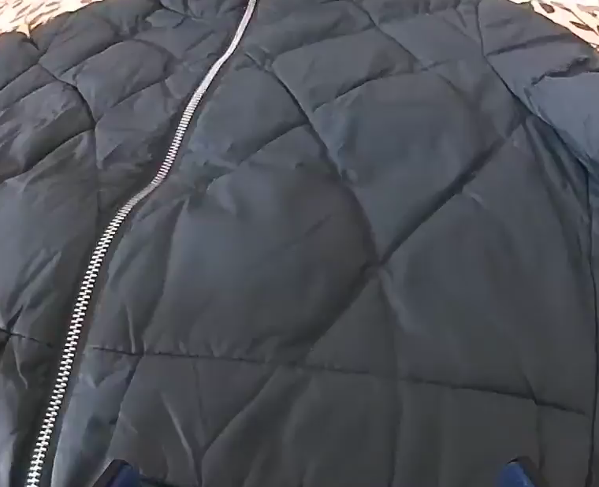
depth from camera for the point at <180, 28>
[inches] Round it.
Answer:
14 in
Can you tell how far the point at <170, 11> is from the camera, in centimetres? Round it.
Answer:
38 cm
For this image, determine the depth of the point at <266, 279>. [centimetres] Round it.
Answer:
18 cm
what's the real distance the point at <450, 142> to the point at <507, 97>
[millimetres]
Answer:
66 mm
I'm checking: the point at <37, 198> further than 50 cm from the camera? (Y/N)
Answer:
N
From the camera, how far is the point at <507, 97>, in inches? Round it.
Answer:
10 in
